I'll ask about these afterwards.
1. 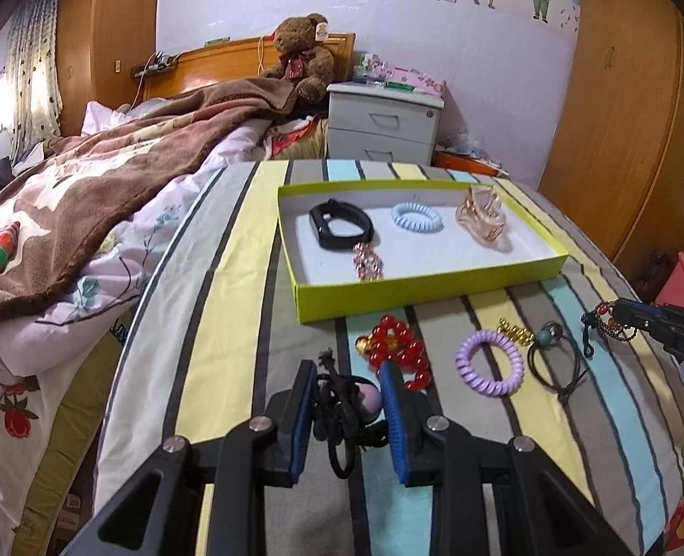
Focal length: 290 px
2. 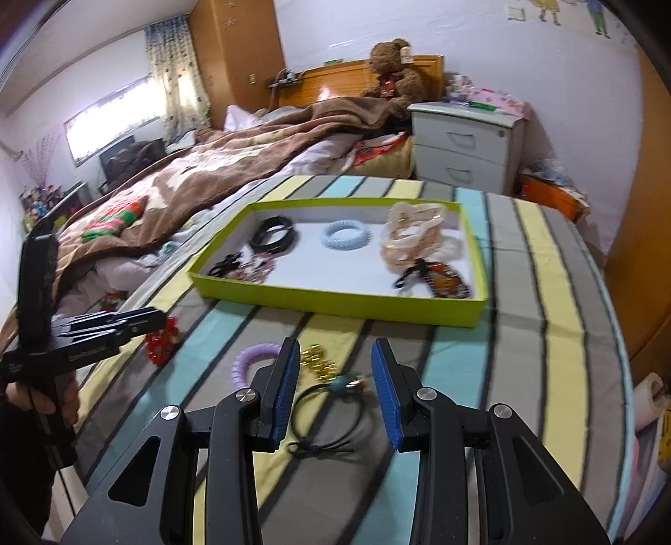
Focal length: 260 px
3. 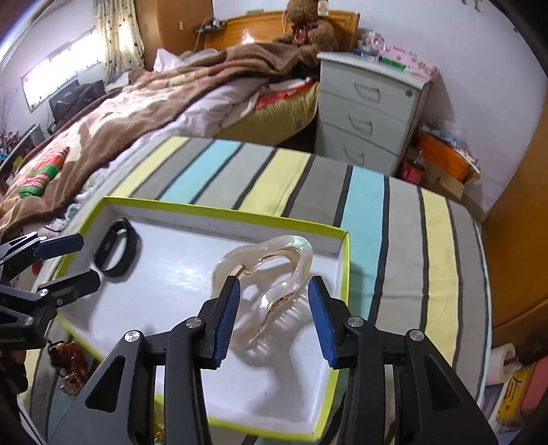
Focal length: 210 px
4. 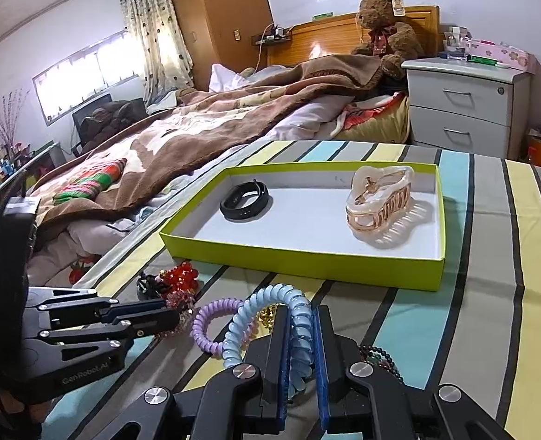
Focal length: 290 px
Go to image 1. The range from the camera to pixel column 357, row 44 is 106.4 cm.
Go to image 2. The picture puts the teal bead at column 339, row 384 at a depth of 16.0 cm.
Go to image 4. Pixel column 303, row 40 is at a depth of 168.7 cm.
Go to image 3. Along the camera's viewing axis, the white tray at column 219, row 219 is 17.9 cm out.
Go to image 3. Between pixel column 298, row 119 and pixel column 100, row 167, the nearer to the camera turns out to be pixel column 100, row 167.
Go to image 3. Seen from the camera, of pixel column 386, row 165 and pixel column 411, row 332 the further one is pixel column 386, row 165.
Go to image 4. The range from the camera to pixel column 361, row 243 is 24.8 cm.
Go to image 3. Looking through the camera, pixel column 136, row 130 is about 47.6 cm away.
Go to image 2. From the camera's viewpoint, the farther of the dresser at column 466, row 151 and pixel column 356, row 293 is the dresser at column 466, row 151.
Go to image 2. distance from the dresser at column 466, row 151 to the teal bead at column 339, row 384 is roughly 92.1 cm
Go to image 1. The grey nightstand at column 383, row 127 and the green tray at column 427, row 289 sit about 89.2 cm from each other.
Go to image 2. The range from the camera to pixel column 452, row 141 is 76.0 cm.
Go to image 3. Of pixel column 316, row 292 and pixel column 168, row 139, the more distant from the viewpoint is pixel column 168, row 139.
